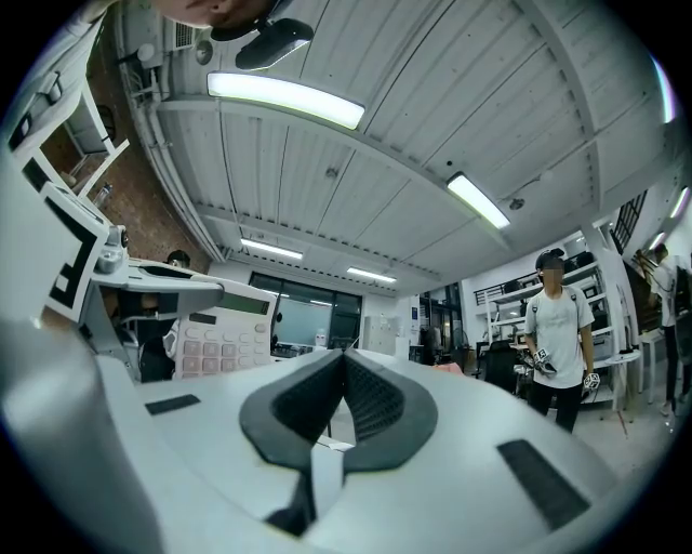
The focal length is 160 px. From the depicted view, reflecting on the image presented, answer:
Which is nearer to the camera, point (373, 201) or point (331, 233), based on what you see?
point (373, 201)

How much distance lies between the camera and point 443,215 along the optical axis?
6.918ft

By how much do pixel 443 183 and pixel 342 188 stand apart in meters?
1.226

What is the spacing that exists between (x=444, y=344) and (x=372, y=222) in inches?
202.56

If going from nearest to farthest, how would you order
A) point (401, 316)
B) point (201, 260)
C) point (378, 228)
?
point (378, 228)
point (201, 260)
point (401, 316)

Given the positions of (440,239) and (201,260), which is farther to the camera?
(201,260)

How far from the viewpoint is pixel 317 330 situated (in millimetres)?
4435

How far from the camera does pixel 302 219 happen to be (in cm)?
255.0

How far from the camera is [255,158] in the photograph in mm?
1560

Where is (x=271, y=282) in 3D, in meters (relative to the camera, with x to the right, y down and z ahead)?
(-2.105, 0.351, 4.352)

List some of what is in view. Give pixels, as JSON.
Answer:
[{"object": "person", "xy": [557, 335]}]

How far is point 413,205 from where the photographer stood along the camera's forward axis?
2034 mm

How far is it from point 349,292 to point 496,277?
6.085 m

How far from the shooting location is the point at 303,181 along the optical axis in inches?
73.76

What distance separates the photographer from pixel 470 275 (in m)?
3.200

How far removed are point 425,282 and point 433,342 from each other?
2.232 meters

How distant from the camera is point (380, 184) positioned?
71.71 inches

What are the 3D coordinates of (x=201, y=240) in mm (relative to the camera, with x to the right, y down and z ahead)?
(-3073, -630, 2763)
